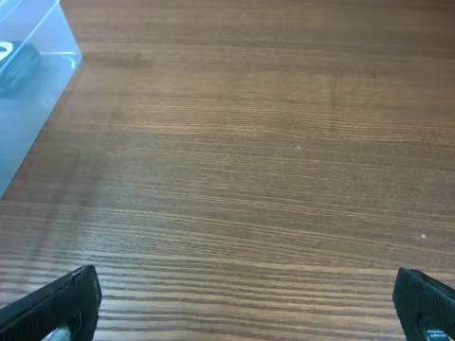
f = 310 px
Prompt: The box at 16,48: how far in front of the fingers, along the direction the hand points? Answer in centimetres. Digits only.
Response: 19.7

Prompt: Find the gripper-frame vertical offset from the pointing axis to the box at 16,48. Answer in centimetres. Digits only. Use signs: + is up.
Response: 5.7

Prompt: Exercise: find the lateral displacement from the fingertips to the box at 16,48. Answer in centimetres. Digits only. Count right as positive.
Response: -19.9

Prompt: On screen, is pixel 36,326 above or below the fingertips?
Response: below

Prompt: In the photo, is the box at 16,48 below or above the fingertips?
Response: above

